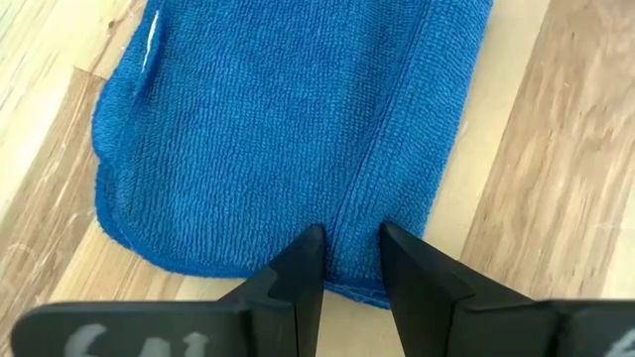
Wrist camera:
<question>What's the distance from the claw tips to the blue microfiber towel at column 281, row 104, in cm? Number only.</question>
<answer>5.2</answer>
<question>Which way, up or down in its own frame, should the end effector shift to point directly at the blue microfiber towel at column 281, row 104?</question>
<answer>up</answer>
